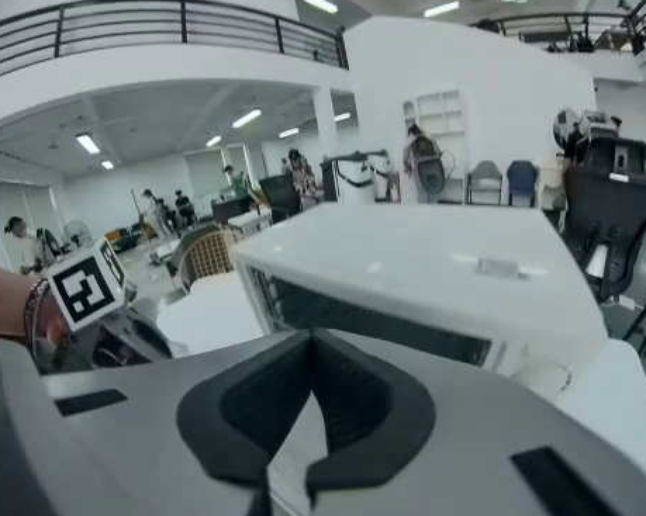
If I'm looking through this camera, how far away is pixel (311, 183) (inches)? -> 139.3 inches or so.
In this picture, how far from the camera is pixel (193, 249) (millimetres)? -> Estimated at 1406 millimetres.
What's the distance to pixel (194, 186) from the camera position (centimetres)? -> The camera is 508.6 centimetres from pixel (194, 186).
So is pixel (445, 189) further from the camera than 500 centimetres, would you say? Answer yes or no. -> No
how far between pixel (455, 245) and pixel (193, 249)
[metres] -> 1.614 metres or so.
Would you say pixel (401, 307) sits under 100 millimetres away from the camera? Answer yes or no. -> No
